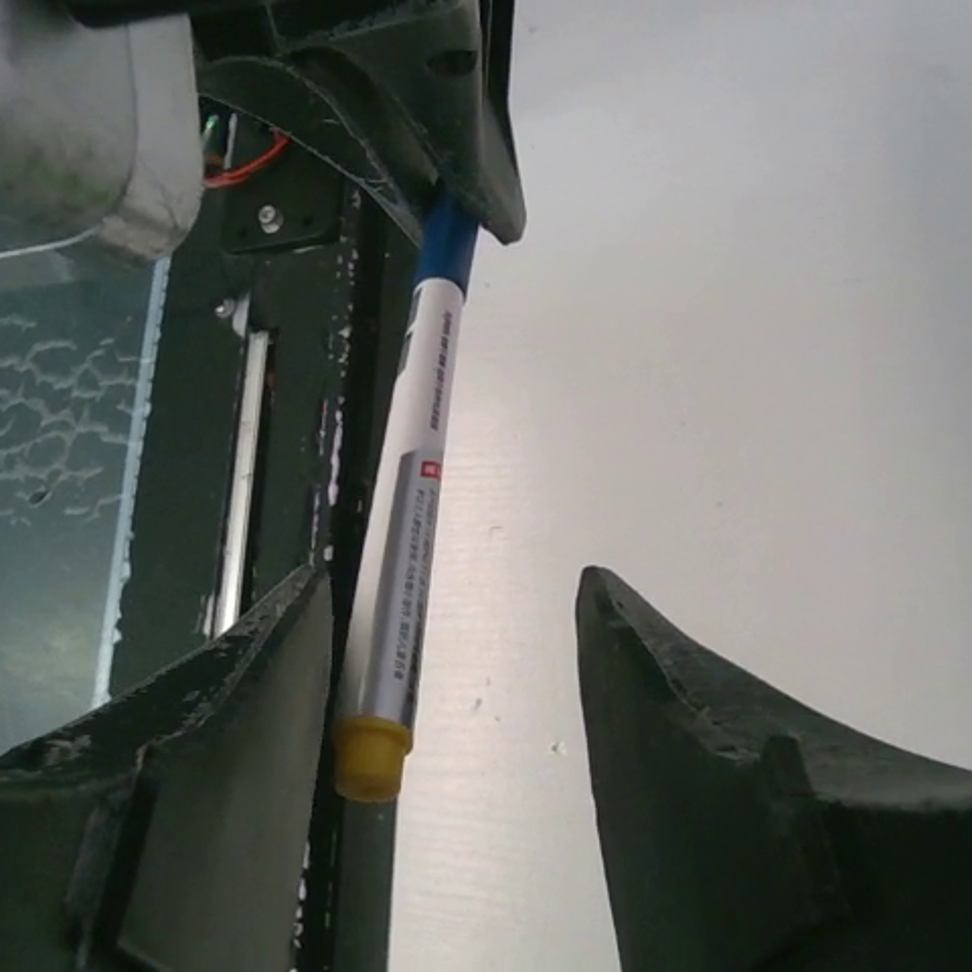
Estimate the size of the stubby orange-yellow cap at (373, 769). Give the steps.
Physical size ~ 1.1 cm
Edges: (373, 717), (373, 802)
Size in pixels = 802 - 717 = 85 px
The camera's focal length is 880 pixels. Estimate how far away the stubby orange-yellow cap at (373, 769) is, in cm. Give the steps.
Depth = focal length * physical size / size in pixels = 880 * 1.1 / 85 = 11.4 cm
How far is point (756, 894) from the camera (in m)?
0.061
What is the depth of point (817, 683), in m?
0.325
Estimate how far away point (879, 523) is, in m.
0.330
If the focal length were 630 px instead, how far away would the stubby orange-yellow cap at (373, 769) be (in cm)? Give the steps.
Depth = focal length * physical size / size in pixels = 630 * 1.1 / 85 = 8.2 cm
